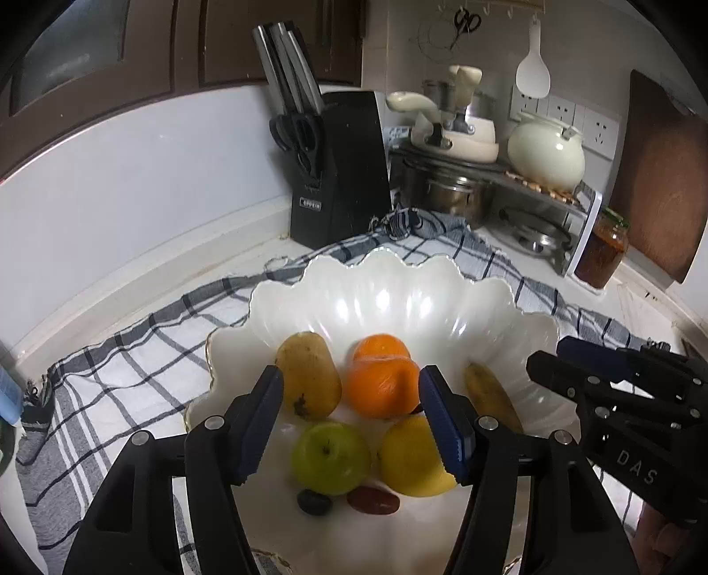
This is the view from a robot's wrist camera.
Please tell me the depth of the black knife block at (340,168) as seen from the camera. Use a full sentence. The black knife block at (340,168) sits 12.5 inches from the camera.
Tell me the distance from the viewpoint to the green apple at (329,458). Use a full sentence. In camera coordinates, the green apple at (329,458) has a depth of 5.3 inches.
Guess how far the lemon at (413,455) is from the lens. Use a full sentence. In camera coordinates, the lemon at (413,455) has a depth of 5.1 inches.
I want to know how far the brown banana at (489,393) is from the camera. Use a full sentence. The camera is separated from the brown banana at (489,393) by 7.4 inches.
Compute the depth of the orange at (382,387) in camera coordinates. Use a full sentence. The distance between the camera and the orange at (382,387) comes out to 6.9 inches.
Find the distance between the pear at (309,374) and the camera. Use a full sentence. Relative to the camera, the pear at (309,374) sits at a depth of 7.3 inches.
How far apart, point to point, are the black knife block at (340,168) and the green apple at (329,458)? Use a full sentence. The distance separating the black knife block at (340,168) and the green apple at (329,458) is roughly 12.4 inches.
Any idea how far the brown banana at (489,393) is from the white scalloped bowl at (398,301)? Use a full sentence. Between the brown banana at (489,393) and the white scalloped bowl at (398,301), the distance is 4.8 inches.
